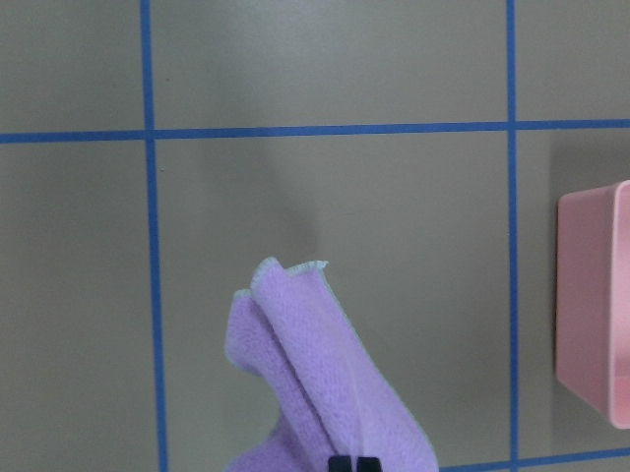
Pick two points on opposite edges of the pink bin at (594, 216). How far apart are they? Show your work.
Real span ≈ 22.0 cm
Edges: (593, 190), (593, 405)
Apparent span = 405 - 190 = 215 px
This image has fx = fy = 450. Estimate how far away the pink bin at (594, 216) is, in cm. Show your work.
Distance = focal length · real span / apparent span = 450 · 22.0 / 215 = 46.0 cm
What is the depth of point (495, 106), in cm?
51.6
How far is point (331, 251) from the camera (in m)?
0.504
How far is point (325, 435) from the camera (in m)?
0.205
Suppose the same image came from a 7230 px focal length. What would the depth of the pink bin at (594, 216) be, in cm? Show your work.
Distance = focal length · real span / apparent span = 7230 · 22.0 / 215 = 739.8 cm
